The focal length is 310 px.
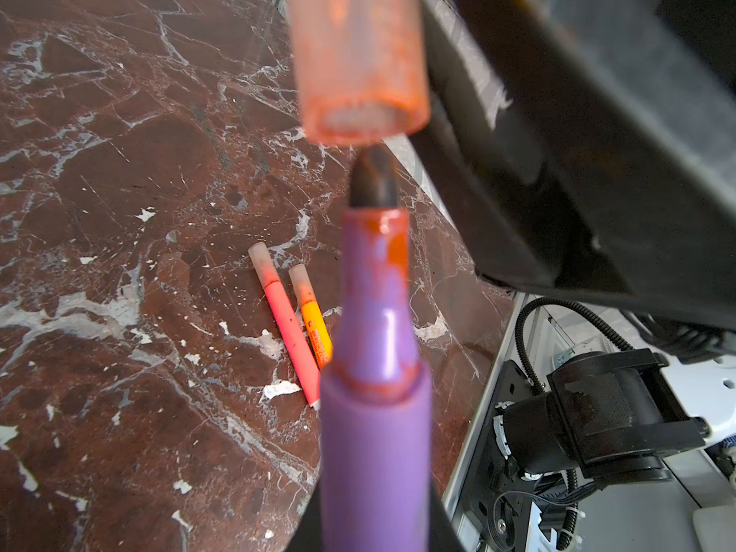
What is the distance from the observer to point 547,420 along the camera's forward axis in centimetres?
27.2

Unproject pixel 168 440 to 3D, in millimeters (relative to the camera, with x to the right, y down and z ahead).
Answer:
(-112, 87, 179)

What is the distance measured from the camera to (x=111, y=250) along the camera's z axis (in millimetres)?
212

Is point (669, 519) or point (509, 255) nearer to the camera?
point (509, 255)

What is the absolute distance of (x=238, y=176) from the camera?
0.31 meters

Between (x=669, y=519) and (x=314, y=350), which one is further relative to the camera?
(x=669, y=519)

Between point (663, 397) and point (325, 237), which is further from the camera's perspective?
point (325, 237)

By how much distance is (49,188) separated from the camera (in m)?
0.21

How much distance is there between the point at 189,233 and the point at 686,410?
0.39 m

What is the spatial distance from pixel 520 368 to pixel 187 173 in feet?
1.41

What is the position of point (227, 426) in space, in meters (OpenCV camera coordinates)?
(-0.088, 0.088, 0.198)

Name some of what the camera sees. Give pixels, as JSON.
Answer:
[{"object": "purple pen", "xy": [376, 406]}]

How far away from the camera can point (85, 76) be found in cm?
26.9

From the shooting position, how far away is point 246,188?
1.009ft

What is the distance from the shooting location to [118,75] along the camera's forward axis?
0.29 meters

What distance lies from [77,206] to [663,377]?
17.10 inches

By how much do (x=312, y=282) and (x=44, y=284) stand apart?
0.17 meters

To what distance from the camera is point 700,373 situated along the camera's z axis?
22.3cm
